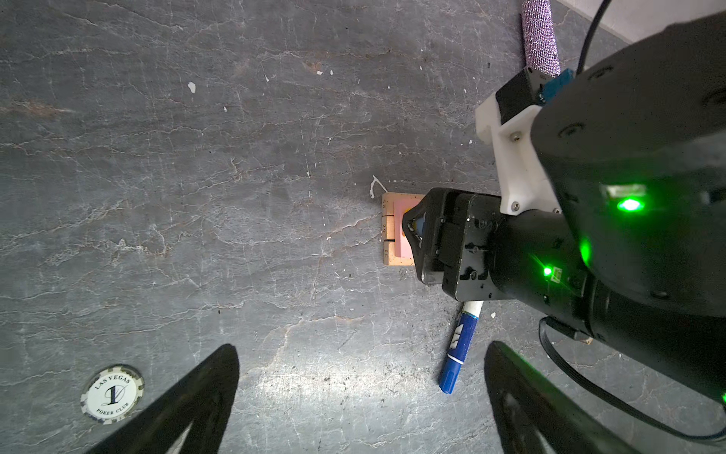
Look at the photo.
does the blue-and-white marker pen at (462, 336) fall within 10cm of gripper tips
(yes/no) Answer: no
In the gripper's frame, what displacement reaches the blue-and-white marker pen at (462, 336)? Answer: 12.0cm right, 16.5cm down and 14.4cm forward
